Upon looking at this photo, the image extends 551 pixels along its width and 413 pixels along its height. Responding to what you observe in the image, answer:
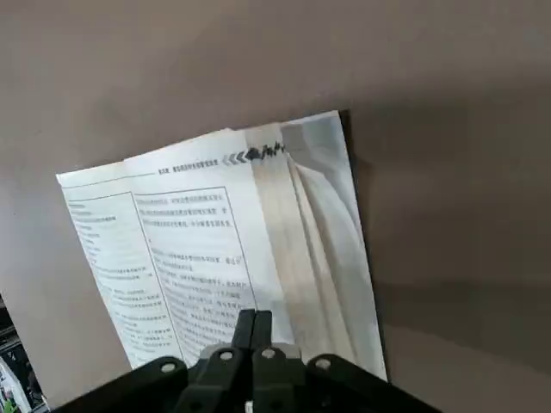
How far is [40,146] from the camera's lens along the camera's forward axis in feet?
1.379

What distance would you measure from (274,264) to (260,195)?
0.123 feet

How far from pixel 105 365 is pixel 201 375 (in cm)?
53.6

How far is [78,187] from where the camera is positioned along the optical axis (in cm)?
26.7

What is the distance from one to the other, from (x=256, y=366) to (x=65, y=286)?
0.561 metres

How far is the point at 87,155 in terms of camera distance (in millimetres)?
336

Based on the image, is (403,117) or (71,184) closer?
(403,117)

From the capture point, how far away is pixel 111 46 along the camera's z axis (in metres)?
0.253

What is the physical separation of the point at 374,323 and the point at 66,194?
0.877 ft

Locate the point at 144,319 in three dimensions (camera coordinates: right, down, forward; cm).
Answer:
(-10.9, 9.2, 27.4)

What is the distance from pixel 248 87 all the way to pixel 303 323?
0.425ft

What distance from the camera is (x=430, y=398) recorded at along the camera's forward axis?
0.166m

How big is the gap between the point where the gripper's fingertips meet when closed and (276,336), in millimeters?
32

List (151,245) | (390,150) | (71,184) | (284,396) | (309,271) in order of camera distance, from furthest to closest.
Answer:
1. (71,184)
2. (151,245)
3. (309,271)
4. (390,150)
5. (284,396)

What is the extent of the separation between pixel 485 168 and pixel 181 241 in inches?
6.74

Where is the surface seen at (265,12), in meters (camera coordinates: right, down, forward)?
(-0.005, -0.095, 0.160)

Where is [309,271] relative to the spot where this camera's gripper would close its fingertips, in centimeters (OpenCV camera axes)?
(2.5, -2.2, 1.5)

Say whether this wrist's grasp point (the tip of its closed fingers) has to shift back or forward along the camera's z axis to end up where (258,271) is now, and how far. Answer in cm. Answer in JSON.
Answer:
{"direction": "forward", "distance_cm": 2.8}

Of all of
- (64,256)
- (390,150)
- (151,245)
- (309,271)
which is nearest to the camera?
(390,150)

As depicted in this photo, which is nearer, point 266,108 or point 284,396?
point 284,396

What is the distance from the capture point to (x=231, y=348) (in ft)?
0.373

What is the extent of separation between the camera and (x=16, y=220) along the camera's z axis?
2.037 ft

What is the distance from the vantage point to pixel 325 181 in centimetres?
15.9

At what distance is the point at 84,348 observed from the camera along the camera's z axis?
1.914 feet

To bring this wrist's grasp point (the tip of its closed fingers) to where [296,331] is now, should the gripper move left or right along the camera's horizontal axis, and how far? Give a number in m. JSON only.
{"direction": "right", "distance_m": 0.019}

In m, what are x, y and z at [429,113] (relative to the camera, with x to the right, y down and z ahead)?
(0.059, -0.037, 0.128)

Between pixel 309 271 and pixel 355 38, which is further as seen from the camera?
pixel 309 271
